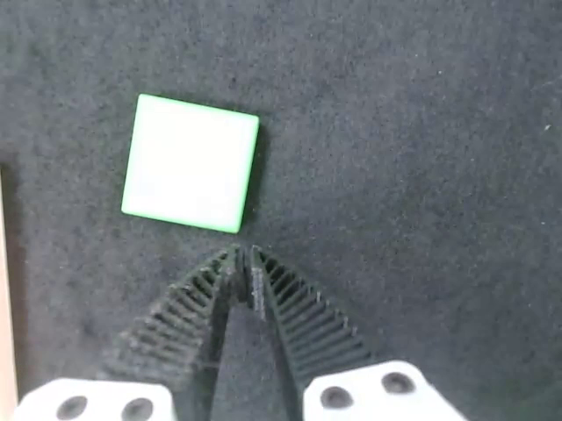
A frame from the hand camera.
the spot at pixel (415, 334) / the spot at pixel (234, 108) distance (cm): 10
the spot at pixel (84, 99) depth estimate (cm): 13
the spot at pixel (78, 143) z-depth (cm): 13
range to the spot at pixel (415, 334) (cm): 14
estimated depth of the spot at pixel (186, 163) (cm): 12
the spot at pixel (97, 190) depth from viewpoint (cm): 13
